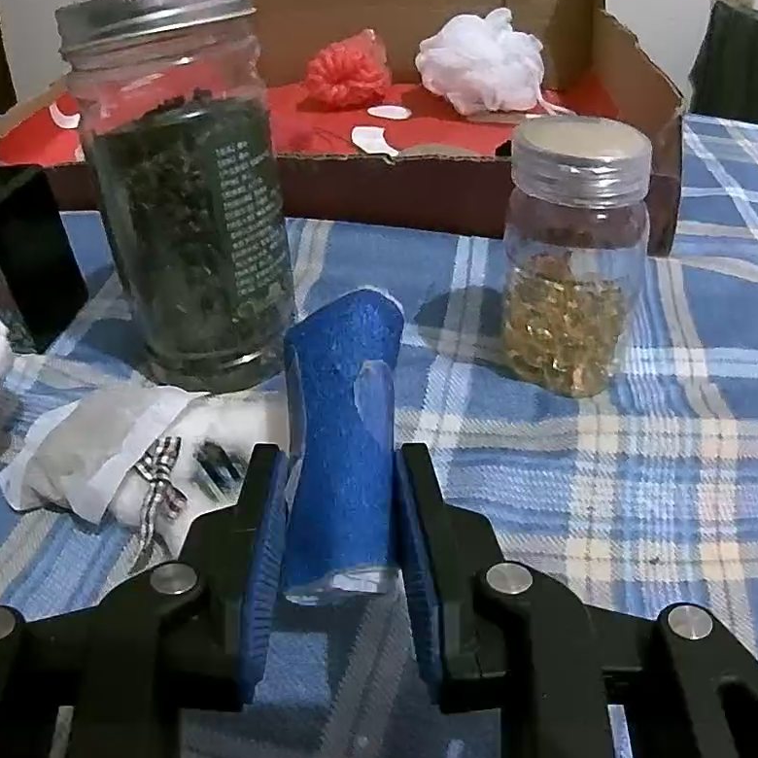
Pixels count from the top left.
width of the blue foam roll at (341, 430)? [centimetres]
2.1 centimetres
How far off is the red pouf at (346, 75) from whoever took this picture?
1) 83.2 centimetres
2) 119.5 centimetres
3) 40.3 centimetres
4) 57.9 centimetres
3
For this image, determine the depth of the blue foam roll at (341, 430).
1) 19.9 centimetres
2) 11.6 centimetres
2
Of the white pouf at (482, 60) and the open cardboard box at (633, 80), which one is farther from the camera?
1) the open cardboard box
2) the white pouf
2
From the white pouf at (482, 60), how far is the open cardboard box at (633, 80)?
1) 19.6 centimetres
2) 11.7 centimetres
2
